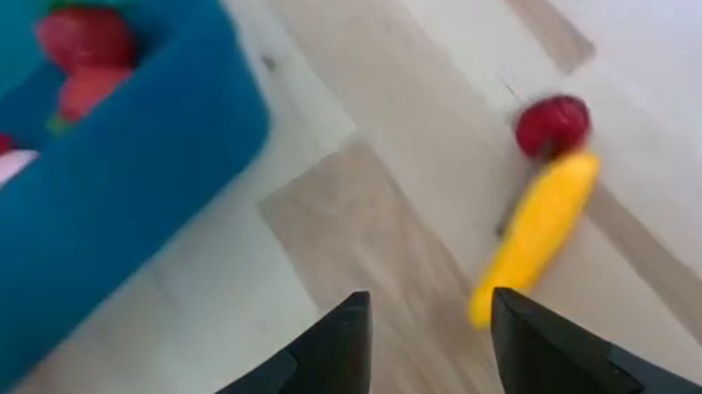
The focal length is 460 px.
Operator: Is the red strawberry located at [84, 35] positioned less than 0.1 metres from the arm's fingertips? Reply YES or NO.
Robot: NO
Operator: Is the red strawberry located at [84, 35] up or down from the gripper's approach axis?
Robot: up
